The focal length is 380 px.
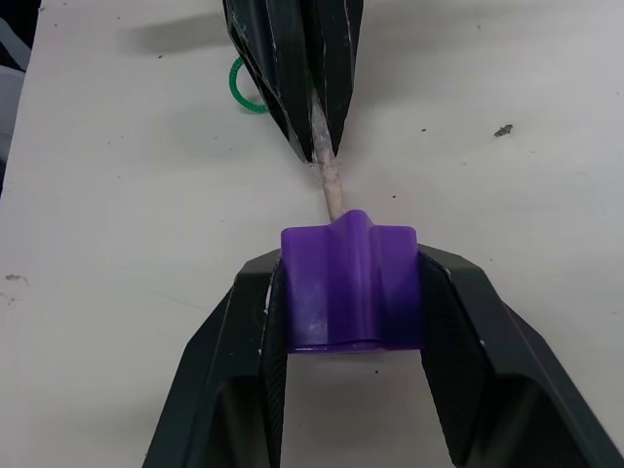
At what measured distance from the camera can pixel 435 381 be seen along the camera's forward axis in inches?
2.97

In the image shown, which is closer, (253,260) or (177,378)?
(177,378)

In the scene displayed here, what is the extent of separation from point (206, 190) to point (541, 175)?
4.14 inches

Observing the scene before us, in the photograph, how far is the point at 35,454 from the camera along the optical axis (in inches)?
3.72

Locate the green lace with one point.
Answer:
[234,86]

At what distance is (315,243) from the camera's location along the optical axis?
88 mm

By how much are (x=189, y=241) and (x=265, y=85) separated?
5.0 centimetres

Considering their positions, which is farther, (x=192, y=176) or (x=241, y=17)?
(x=192, y=176)

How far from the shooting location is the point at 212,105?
0.436 ft

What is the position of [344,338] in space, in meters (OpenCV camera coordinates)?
(0.007, 0.022, 0.077)

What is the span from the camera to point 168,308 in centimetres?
10.7

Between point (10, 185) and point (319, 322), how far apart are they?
0.382 feet

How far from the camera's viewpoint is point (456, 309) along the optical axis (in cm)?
6.7

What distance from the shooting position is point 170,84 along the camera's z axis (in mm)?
138

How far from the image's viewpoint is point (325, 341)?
7.9cm

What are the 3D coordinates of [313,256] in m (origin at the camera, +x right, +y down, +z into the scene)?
(0.000, 0.006, 0.087)

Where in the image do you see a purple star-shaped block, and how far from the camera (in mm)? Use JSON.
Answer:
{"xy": [351, 283], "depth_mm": 79}

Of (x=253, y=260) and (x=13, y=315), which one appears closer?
(x=253, y=260)

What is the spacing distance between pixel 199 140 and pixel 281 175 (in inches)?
1.25
